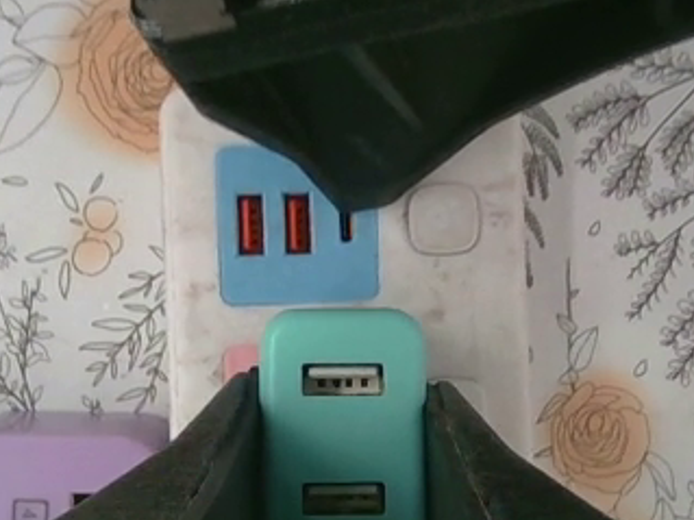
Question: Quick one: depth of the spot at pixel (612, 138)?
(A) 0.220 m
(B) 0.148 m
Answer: A

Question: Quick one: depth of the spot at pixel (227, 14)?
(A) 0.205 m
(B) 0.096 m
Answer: B

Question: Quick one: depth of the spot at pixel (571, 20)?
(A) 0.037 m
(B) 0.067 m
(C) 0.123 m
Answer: C

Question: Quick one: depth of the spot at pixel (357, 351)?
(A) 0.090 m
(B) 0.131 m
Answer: B

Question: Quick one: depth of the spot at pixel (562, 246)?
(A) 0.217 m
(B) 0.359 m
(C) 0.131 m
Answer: A

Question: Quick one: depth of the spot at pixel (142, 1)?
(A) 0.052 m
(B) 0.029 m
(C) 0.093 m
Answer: C

